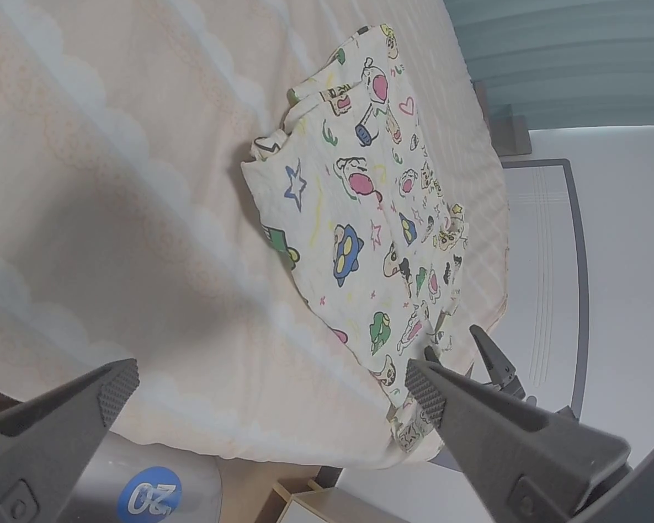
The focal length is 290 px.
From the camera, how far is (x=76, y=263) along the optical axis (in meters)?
0.084

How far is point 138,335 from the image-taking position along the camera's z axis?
110 mm

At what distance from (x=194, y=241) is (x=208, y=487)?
0.437m

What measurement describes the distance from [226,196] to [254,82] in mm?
75

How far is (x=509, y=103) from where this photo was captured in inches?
58.02

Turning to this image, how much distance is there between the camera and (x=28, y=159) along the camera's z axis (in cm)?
6.3

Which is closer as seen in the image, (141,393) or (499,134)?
(141,393)

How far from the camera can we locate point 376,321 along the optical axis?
0.943 feet

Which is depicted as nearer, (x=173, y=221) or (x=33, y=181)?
(x=33, y=181)

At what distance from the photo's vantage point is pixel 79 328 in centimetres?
8.8

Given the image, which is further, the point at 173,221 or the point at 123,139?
the point at 173,221

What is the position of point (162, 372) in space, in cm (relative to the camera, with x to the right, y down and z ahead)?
(-7.8, 5.7, 12.2)

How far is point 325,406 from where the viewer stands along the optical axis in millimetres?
249

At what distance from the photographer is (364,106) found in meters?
0.202

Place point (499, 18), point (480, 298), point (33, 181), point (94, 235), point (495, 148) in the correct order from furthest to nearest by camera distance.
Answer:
point (495, 148) > point (499, 18) > point (480, 298) > point (94, 235) > point (33, 181)

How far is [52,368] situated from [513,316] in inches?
53.35

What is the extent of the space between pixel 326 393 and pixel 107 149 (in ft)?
0.791

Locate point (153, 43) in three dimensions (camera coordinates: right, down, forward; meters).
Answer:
(-0.078, -0.102, 0.094)

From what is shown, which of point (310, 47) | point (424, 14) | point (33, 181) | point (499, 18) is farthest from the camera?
point (499, 18)

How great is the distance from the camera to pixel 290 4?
0.166 m

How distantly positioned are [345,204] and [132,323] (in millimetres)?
157

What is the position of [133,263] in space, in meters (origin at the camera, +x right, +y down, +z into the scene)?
(-0.081, 0.003, 0.104)

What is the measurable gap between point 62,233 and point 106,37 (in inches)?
3.43
